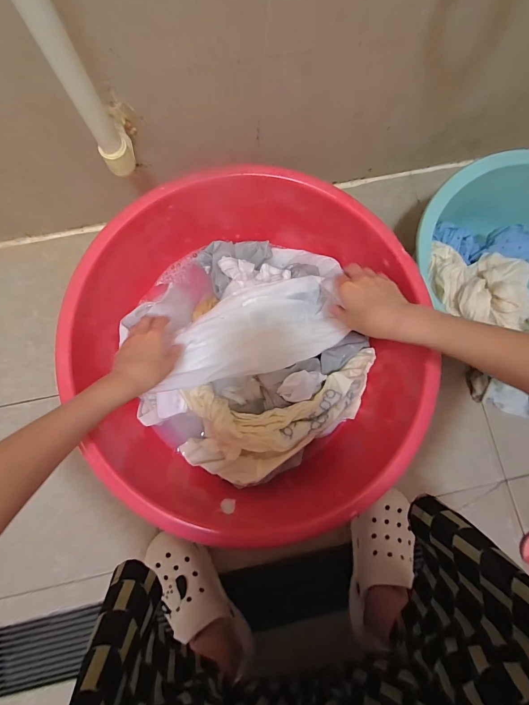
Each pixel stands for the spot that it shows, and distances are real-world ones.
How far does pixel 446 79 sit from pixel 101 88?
0.476 m

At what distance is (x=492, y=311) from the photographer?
0.492m

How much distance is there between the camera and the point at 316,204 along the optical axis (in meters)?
0.480

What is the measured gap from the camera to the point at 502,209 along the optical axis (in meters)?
0.678

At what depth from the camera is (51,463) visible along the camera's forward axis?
29.5cm

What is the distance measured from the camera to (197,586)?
1.736 ft

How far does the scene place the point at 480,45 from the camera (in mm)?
422

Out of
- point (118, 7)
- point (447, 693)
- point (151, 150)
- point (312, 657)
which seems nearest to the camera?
point (118, 7)

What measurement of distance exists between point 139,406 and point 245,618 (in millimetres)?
400

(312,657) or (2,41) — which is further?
(312,657)

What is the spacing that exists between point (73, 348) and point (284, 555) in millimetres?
505

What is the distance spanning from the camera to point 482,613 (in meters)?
0.359

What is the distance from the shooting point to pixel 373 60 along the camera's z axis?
1.337 ft

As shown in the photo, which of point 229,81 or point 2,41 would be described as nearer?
point 2,41

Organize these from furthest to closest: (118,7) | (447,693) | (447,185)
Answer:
(447,185) → (447,693) → (118,7)

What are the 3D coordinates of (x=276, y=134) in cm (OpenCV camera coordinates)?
(1.7, -34.6, 49.4)

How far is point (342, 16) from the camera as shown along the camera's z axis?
0.345m

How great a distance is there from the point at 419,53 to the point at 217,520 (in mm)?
661

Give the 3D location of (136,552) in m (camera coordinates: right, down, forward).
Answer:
(-0.222, 0.338, 0.570)

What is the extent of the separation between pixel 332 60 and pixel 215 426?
51.9 cm

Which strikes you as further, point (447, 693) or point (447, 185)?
point (447, 185)

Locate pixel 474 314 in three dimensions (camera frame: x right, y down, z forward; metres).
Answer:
(0.302, -0.059, 0.492)

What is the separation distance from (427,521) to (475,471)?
299mm
